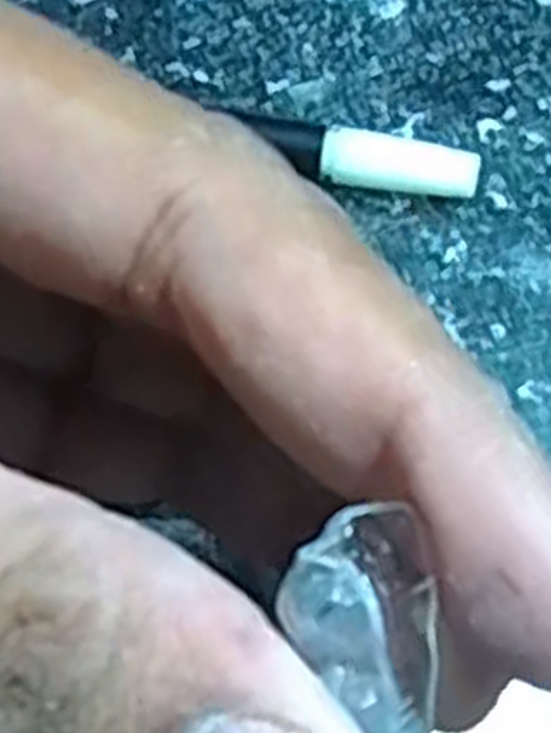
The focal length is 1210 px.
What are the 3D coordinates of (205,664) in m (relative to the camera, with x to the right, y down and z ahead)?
(-0.005, 0.020, 0.087)

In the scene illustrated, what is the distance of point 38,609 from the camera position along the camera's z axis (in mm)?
87

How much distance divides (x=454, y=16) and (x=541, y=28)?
1.6 cm

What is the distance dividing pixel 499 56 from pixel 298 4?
3.8 centimetres

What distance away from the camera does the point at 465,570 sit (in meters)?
0.090

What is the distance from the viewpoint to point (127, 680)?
0.087 meters

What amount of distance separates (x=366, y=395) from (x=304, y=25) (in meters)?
0.141

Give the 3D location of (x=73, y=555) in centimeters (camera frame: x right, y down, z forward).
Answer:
(-1.4, 1.3, 8.9)

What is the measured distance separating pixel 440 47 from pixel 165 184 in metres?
0.133

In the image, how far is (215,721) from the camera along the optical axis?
0.280ft

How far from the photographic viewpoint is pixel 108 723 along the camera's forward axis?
87 millimetres

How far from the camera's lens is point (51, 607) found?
0.087m

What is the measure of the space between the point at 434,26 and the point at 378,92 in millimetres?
19

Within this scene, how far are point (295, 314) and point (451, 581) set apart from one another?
0.076ft

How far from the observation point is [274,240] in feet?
0.312

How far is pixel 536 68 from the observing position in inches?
8.40

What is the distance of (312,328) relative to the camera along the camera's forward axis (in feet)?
0.308

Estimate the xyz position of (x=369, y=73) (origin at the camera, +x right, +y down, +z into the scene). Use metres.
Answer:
(0.017, -0.052, 0.213)
